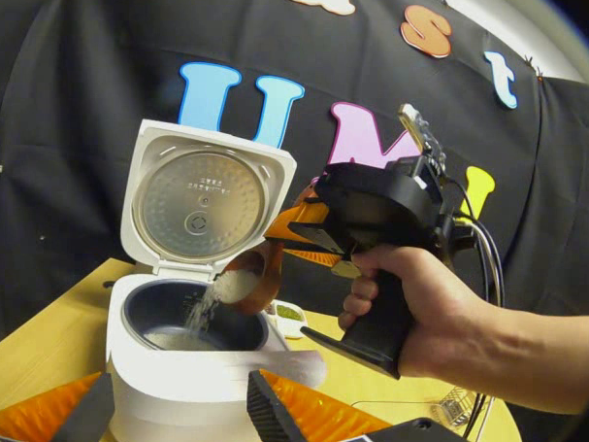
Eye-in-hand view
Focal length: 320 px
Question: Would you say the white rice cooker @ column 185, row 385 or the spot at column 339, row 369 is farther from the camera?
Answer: spot at column 339, row 369

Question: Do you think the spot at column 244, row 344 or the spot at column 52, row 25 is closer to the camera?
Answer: spot at column 244, row 344

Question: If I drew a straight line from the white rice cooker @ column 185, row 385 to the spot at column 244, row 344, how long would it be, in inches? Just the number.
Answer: 8.3

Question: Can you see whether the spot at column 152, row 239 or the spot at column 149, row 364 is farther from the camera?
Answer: spot at column 152, row 239

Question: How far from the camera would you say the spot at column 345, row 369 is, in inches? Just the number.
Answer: 23.8

